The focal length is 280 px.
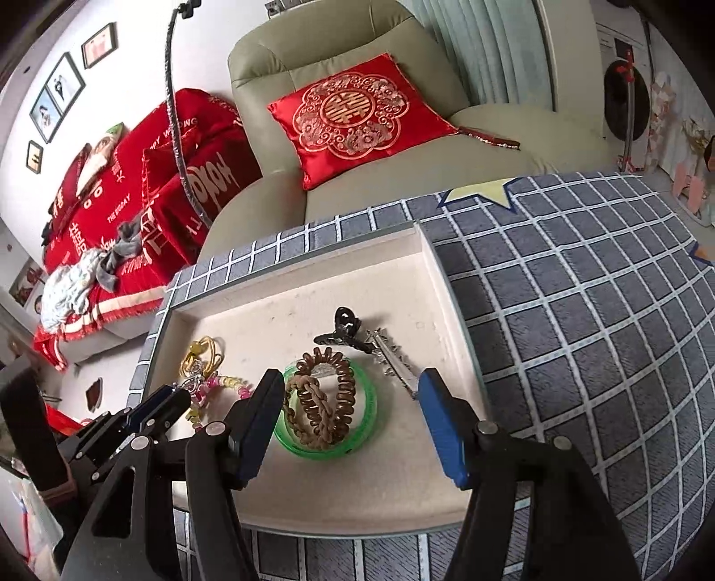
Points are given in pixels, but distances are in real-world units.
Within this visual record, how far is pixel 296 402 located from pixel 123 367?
182.9cm

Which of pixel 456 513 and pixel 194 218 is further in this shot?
pixel 194 218

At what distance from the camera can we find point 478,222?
23.7 cm

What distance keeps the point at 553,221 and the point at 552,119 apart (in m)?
0.505

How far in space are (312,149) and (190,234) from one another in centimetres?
42.3

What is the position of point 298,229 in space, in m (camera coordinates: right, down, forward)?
(-0.064, -0.092, 0.326)

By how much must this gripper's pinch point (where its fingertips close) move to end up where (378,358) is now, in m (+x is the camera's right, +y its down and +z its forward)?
(0.019, 0.001, 0.061)

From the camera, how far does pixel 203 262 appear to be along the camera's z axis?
1.225ft

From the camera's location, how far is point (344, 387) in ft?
0.519

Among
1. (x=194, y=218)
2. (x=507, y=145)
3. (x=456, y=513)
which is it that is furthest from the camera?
(x=194, y=218)

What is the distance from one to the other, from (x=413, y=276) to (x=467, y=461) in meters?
0.175

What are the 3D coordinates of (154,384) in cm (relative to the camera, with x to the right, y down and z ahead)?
(-20.6, 8.4, 22.7)

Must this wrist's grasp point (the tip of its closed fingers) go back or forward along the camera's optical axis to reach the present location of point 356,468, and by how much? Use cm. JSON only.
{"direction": "forward", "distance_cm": 2.1}

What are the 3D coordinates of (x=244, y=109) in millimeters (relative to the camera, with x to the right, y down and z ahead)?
(-376, -695, 740)

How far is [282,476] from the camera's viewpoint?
15.9 cm

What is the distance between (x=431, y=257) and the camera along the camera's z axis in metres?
0.194

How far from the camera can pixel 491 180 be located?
0.395 metres

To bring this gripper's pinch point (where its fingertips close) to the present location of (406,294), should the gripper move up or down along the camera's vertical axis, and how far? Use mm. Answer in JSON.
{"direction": "up", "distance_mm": 45}

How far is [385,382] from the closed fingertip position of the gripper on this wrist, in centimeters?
5.6

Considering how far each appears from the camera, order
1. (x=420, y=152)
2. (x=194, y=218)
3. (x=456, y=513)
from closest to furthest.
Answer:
(x=456, y=513) < (x=420, y=152) < (x=194, y=218)

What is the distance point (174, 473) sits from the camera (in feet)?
0.205

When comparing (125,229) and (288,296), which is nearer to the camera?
(288,296)

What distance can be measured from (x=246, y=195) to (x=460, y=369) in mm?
650

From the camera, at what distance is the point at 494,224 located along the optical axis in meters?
0.229

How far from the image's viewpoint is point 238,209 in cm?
57.7

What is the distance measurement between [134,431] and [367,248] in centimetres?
24.7

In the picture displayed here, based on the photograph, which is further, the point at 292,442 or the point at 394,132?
the point at 394,132
